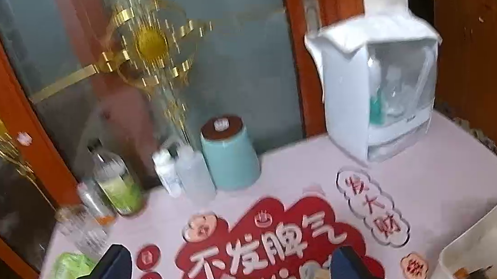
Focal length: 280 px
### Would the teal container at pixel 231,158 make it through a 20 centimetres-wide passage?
Yes.

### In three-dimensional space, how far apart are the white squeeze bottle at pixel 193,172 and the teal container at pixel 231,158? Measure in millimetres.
roughly 83 millimetres

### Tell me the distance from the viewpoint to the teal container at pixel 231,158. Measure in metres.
It's roughly 0.572 metres from the lens.

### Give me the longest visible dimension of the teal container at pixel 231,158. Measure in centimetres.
Somewhere around 16.6 centimetres.

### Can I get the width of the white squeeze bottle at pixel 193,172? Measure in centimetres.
About 6.2 centimetres, judging by the image.

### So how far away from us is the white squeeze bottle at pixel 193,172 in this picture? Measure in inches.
That's 22.6 inches.

